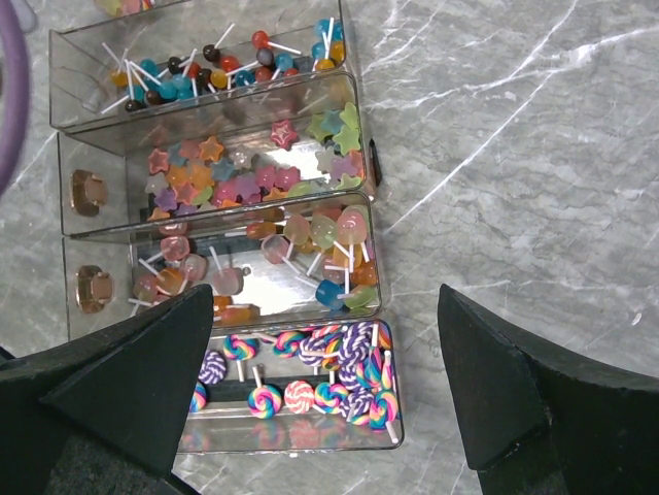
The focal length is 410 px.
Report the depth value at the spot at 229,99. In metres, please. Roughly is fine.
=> 0.29 m
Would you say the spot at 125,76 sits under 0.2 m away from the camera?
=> nope
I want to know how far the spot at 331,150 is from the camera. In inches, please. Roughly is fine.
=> 12 in
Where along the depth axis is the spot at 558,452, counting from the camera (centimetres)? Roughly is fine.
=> 7 cm
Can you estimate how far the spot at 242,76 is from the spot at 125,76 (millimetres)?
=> 116 mm
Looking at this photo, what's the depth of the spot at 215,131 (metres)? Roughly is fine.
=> 0.33 m
